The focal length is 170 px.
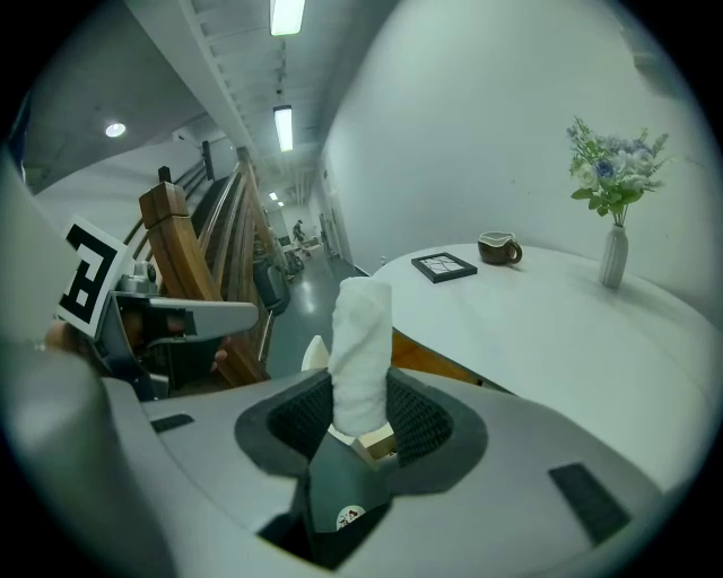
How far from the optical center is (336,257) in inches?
160.22

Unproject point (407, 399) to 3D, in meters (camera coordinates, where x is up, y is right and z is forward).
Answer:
(-0.058, 0.024, 0.078)

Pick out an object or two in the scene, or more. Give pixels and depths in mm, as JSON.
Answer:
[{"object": "white roll", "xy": [362, 351], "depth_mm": 96}]

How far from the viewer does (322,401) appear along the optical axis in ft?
0.279

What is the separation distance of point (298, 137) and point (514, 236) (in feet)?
11.442

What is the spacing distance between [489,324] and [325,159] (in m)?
3.316

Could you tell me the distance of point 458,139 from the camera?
1.730 feet

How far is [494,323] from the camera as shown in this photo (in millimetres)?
208

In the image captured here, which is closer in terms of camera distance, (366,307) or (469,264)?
(366,307)

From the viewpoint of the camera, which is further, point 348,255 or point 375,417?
point 348,255

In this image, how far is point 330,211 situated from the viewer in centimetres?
348.0

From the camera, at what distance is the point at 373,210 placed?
5.052ft

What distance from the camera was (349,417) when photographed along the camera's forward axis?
0.299ft

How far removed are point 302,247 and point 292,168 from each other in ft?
6.221

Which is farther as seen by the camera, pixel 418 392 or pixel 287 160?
pixel 287 160

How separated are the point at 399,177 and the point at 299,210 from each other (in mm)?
3739

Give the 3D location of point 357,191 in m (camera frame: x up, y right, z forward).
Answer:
(1.062, -0.043, 1.735)

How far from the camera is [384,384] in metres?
0.097
